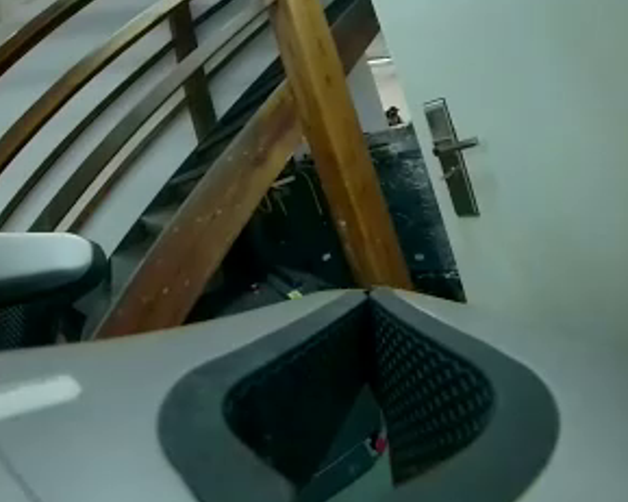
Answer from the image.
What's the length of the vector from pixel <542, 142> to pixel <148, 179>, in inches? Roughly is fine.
89
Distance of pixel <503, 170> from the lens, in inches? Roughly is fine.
27
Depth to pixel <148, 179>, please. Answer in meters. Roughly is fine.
2.14
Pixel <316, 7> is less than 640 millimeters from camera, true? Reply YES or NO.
NO.
